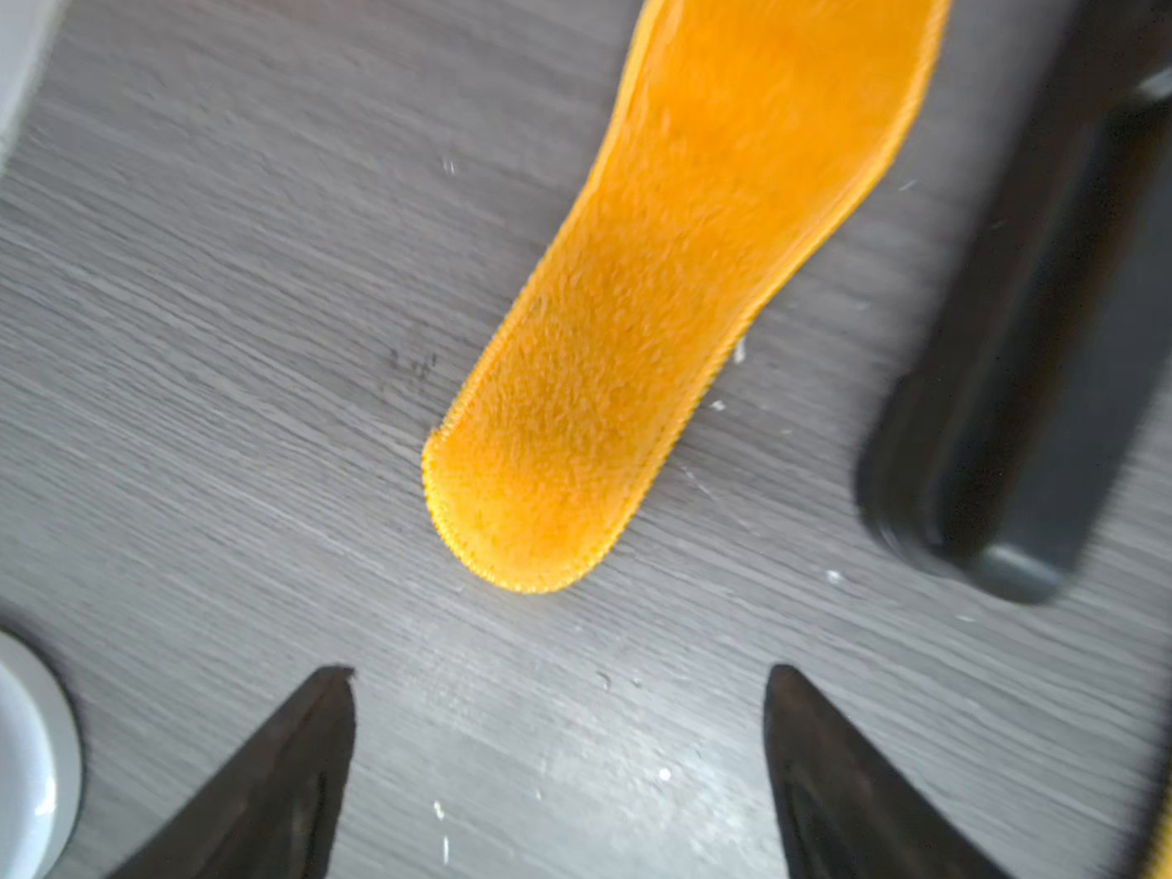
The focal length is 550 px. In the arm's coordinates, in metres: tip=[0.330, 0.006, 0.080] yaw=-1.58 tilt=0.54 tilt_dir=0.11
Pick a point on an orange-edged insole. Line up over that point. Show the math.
Orange-edged insole: pixel (795, 7)
Where the gripper would land: (559, 590)
Error right in the image ≈ 0.067 m
Error up in the image ≈ 0.153 m
Image right, in the arm's axes = (cos(yaw), sin(yaw)) = (cos(-1.58), sin(-1.58)) = (-0.009, -1.000)
Image up, in the arm's axes = (-sin(yaw), cos(yaw)) = (1.000, -0.009)
Move = error right * image right + error up * image up = 0.067 * (-0.009, -1.000) + 0.153 * (1.000, -0.009) = (0.152, -0.068) m
New position = tip + move = (0.330, 0.006) + (0.152, -0.068) = (0.482, -0.062) m
Length of the move = sqrt(0.152^2 + (-0.068)^2) = 0.167 m
Already lined up (within 0.02 m)? 0.167 >= 0.02, so no
